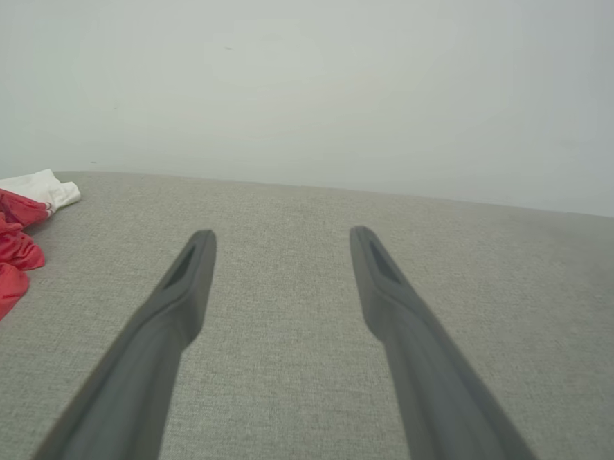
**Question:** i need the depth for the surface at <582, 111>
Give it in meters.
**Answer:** 0.610

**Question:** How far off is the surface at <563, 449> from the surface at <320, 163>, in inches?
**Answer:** 21.4

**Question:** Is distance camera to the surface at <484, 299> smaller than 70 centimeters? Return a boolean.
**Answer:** True

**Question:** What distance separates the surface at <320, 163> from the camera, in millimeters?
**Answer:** 664

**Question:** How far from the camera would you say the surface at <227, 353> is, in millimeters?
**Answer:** 236

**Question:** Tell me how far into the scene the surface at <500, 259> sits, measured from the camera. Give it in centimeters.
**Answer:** 36.1

